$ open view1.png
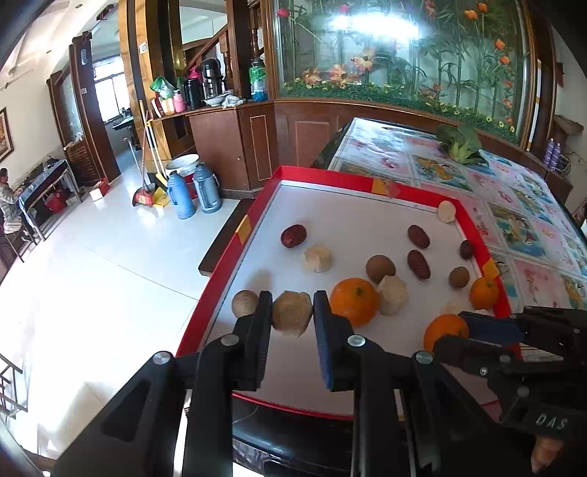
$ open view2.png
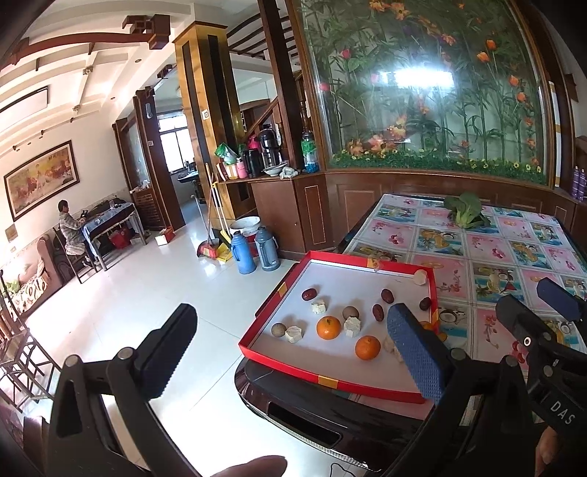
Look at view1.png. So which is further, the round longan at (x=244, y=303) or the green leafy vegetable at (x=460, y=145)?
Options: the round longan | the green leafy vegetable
the green leafy vegetable
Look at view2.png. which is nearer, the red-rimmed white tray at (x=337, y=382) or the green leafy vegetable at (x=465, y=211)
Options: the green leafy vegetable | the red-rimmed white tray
the red-rimmed white tray
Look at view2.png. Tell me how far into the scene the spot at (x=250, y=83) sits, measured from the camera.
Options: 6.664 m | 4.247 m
4.247 m
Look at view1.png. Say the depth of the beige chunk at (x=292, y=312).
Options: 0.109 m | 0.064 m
0.109 m
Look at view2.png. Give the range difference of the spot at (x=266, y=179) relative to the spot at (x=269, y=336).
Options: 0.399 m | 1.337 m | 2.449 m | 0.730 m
1.337 m
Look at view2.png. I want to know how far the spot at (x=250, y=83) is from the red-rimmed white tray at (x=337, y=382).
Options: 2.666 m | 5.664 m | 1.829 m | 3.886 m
5.664 m
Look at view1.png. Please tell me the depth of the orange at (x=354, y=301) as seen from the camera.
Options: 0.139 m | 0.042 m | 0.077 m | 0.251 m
0.139 m
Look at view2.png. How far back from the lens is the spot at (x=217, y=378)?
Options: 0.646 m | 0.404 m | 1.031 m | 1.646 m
1.031 m
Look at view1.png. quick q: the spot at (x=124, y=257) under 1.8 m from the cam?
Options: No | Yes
Yes
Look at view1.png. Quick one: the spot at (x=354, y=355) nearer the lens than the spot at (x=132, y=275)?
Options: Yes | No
Yes
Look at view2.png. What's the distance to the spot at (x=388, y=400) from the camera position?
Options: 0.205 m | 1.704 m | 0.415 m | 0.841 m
0.205 m
